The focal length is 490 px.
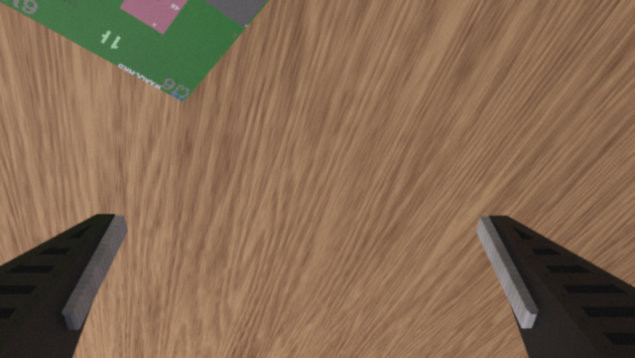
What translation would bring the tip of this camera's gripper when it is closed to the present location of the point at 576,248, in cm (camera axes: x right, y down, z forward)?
(18.2, 3.9, 23.4)

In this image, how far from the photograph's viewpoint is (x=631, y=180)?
0.285m

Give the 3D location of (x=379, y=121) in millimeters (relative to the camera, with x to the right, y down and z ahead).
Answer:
(30, -27, 232)

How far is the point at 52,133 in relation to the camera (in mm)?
219

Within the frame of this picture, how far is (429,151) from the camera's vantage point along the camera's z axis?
9.87 inches

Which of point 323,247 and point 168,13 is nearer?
point 168,13

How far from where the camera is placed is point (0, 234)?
26.6 centimetres

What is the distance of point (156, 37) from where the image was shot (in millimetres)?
179

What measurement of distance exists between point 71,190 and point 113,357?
0.665 ft

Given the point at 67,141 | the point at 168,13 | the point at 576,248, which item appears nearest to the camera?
the point at 168,13

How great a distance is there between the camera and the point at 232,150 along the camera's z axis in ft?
0.778

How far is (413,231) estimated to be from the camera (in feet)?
0.989

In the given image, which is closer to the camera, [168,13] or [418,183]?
[168,13]

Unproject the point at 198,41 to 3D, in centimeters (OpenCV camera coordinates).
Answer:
(-4.5, -5.1, 18.2)

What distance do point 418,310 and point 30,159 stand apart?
286 millimetres

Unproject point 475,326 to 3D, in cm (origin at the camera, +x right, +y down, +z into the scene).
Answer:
(13.4, 12.5, 41.3)

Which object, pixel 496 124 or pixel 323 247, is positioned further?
pixel 323 247

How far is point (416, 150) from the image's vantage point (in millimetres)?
249

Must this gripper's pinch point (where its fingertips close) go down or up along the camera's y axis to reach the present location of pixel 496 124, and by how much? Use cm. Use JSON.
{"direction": "up", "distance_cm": 3.6}

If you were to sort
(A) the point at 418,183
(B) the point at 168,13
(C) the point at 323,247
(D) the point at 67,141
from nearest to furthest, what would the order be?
(B) the point at 168,13, (D) the point at 67,141, (A) the point at 418,183, (C) the point at 323,247

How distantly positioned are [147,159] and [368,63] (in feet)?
0.379

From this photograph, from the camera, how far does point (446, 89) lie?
0.727 feet

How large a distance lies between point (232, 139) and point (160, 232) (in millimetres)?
84

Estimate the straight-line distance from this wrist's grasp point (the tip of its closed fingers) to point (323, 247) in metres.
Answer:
0.207

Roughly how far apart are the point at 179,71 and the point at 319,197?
0.109 meters

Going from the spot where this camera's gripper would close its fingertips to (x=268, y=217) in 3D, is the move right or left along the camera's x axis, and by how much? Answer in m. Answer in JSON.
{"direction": "left", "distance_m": 0.025}

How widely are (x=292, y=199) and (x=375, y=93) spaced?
0.080 meters
